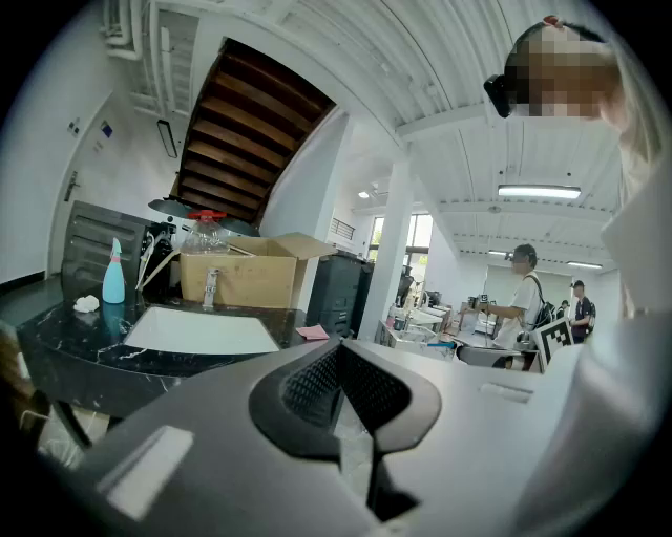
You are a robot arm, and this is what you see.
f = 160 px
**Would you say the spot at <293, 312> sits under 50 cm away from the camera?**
Nope.

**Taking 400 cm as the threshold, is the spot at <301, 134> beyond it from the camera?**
Nope.

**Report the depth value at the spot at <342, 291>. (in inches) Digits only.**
58.2

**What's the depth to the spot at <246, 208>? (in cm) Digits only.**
215.9

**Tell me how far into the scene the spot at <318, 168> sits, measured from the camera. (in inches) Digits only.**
52.9

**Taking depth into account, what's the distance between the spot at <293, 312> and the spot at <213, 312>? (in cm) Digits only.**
39.8

